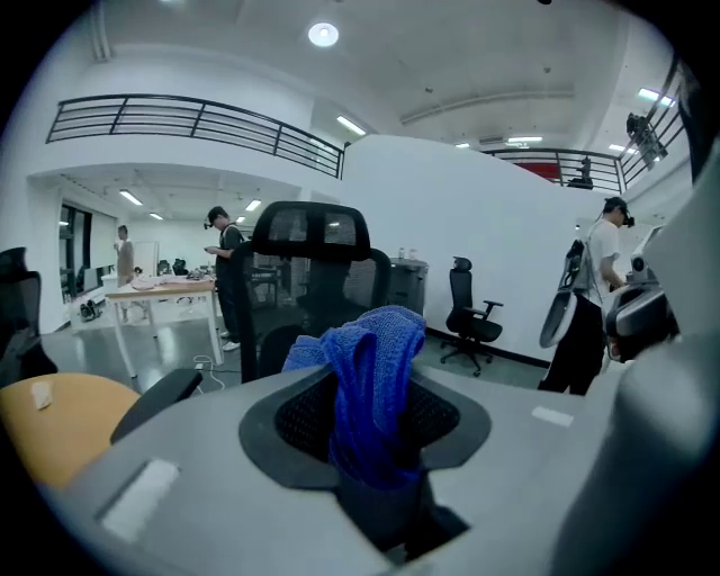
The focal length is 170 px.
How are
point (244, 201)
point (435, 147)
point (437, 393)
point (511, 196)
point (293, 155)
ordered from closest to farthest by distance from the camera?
point (437, 393) < point (511, 196) < point (435, 147) < point (293, 155) < point (244, 201)

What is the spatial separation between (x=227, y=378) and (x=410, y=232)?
2.857 meters

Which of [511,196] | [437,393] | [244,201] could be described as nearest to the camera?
[437,393]

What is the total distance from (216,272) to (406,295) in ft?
6.701

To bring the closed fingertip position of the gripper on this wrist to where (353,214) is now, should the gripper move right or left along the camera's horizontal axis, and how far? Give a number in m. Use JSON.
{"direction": "left", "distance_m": 0.036}

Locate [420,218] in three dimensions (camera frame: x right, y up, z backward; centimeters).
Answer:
(86.6, 98.1, -239.8)

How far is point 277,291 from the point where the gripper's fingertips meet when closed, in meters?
0.453

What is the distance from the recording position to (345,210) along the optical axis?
50.0 cm

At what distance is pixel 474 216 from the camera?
1.900m

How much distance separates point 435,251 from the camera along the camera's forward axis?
2.277 m

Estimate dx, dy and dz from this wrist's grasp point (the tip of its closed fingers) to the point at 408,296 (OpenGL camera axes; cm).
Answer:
(48.6, -8.4, -166.8)

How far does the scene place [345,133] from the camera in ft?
13.560

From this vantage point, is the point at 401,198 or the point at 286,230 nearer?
the point at 286,230

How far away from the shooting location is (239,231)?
4.803ft

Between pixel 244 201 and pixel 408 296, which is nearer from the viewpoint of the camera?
pixel 408 296

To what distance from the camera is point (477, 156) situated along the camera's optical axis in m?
1.716

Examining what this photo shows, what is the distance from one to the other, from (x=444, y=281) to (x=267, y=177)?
3387 millimetres

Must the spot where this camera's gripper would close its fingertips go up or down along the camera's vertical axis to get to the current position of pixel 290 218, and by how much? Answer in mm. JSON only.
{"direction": "up", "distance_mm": 246}

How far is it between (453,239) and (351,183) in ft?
8.127

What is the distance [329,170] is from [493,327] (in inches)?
173.33

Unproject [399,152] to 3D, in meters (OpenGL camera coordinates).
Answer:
(0.648, 2.298, -2.496)

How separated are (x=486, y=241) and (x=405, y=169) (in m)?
1.736

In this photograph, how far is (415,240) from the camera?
8.097 feet

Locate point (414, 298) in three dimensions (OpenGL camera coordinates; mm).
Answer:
(570, -166, -1818)

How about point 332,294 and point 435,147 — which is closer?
point 332,294

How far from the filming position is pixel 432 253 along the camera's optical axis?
231.4 centimetres

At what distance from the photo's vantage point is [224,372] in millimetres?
1168
